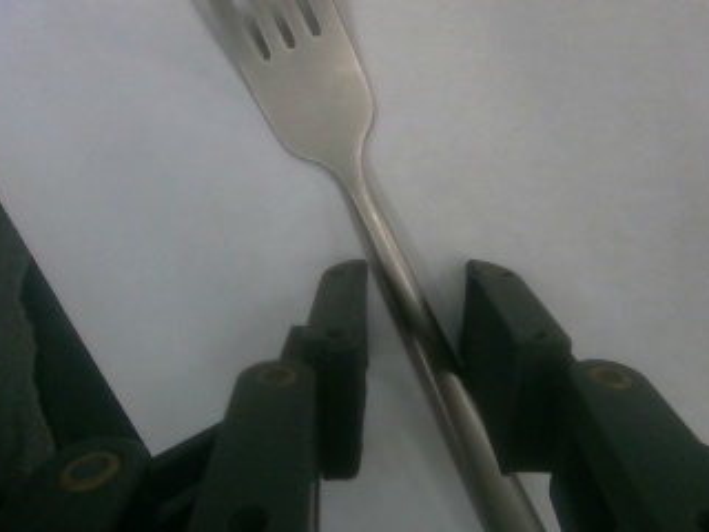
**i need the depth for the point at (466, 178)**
10.9 cm.

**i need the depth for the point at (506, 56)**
10.6 cm.

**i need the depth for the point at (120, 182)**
11.2 cm.

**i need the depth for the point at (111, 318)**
11.6 cm.

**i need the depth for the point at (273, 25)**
10.6 cm.

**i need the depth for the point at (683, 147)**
10.6 cm.

